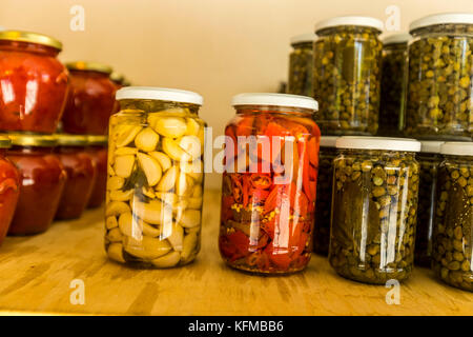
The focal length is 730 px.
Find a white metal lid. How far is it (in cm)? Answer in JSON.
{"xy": [159, 95], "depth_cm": 59.6}
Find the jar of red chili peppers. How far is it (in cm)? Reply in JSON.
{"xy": [269, 182], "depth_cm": 59.2}
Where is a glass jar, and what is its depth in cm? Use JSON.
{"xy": [156, 177], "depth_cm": 60.3}
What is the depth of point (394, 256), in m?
0.60
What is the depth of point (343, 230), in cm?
60.8
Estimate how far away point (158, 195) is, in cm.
60.5
